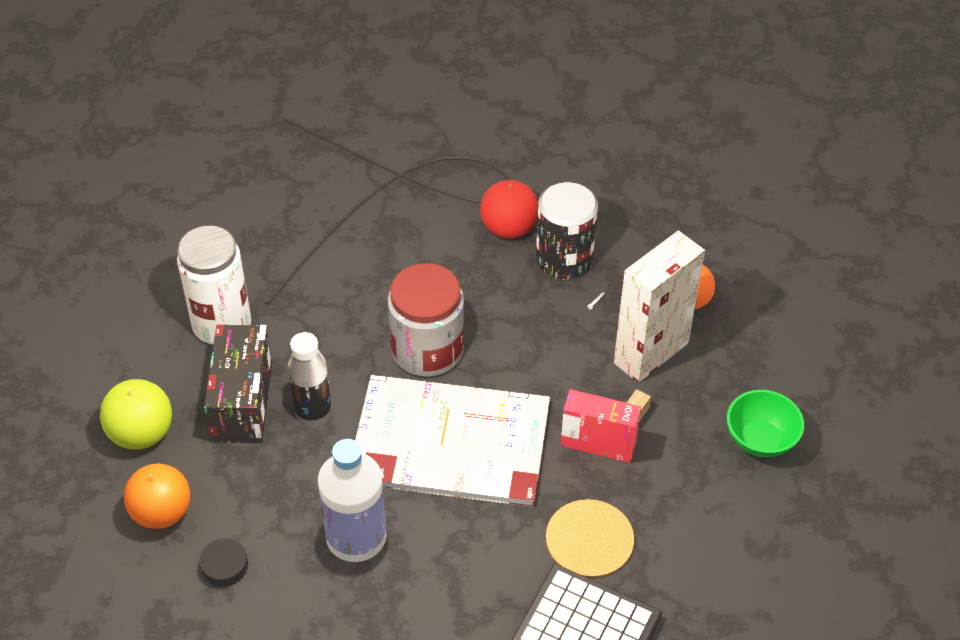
The estimated depth of the jar at pixel (426, 319) from the camera is 6ft.
The direct distance between the point at (599, 274) and the book at pixel (454, 439) works out to 1ft.
The camera sees the bowl at pixel (765, 423) at a depth of 6ft.
Checking the point at (271, 203) against the point at (324, 479), the one with less depth is the point at (324, 479).
